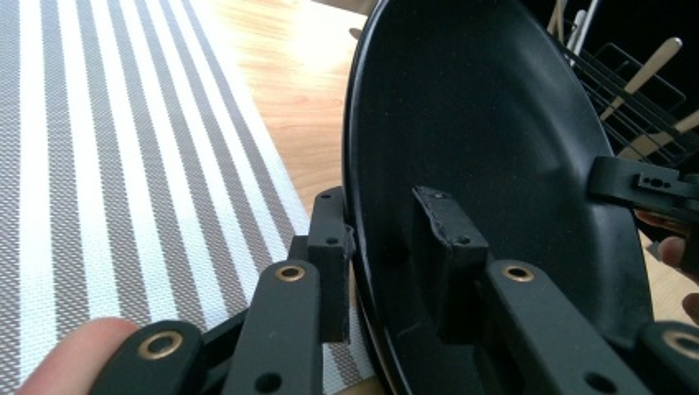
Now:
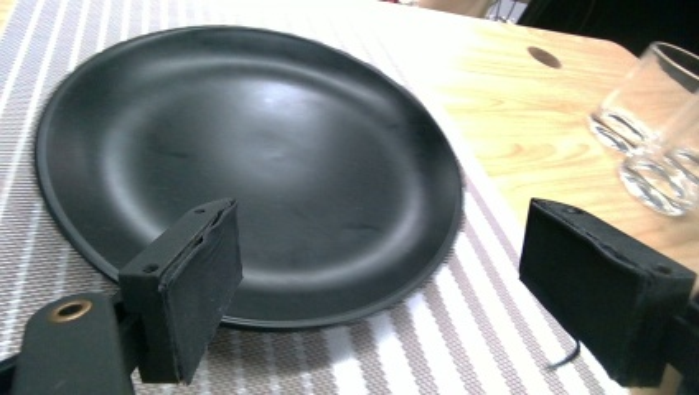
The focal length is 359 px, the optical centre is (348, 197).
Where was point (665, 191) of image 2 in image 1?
hidden
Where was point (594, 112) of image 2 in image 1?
hidden
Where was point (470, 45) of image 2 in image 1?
[289, 19]
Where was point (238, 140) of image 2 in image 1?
out of view
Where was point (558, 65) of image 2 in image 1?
hidden
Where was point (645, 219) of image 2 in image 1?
hidden
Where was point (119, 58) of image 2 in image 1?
out of view
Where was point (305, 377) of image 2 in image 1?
out of view
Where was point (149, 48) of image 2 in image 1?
out of view
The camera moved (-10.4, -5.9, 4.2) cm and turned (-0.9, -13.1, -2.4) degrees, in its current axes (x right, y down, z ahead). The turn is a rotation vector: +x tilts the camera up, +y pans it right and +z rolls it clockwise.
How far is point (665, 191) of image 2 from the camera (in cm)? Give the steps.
Match in image 1: hidden, so can't triangulate
Depth ~ 29.3 cm
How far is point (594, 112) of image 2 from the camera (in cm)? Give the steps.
Match in image 1: hidden, so can't triangulate
Depth ~ 37.2 cm
